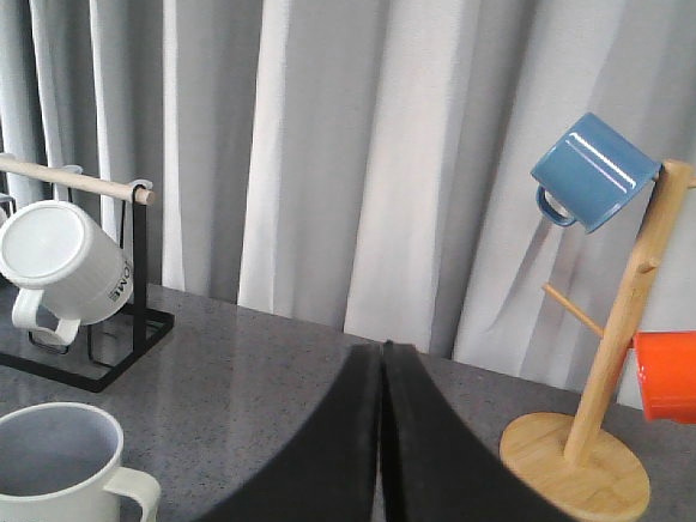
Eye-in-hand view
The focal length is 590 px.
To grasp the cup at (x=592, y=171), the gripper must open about 7cm.
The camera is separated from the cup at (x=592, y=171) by 43cm.
